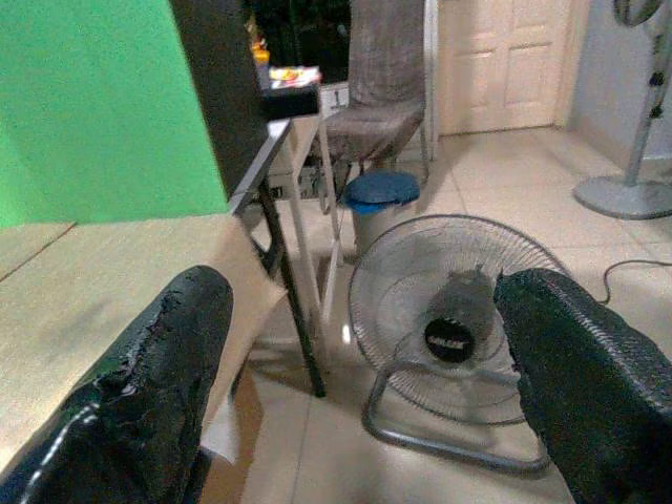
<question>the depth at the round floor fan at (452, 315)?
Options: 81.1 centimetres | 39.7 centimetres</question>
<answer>81.1 centimetres</answer>
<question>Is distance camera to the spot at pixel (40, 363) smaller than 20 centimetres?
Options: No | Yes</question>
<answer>No</answer>
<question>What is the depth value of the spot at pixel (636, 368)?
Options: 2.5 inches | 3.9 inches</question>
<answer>2.5 inches</answer>
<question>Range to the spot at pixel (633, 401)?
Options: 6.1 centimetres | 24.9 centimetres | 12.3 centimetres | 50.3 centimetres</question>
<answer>6.1 centimetres</answer>
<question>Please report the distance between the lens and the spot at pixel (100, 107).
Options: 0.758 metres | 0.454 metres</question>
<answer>0.454 metres</answer>
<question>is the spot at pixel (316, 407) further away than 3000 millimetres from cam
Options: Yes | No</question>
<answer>No</answer>
